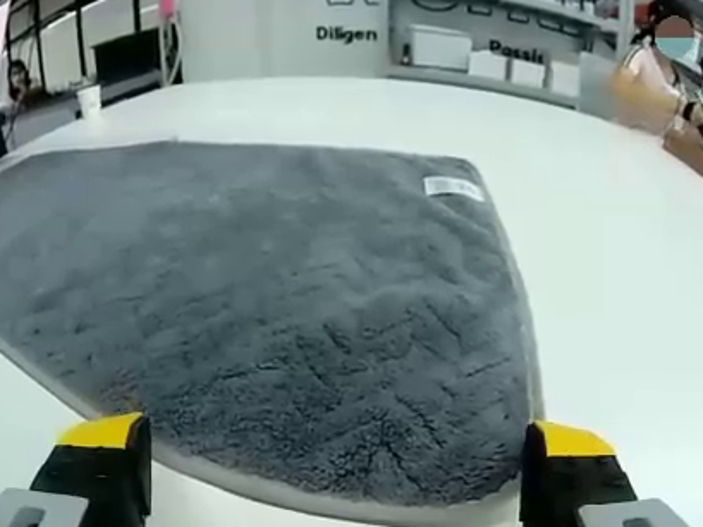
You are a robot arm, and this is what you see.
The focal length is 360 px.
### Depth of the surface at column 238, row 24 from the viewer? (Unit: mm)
That's 2329 mm.

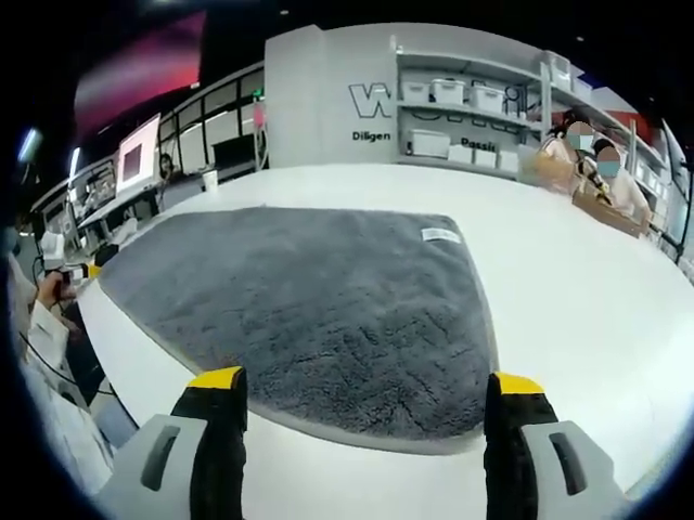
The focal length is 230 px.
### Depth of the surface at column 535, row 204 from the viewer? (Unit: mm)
That's 532 mm.

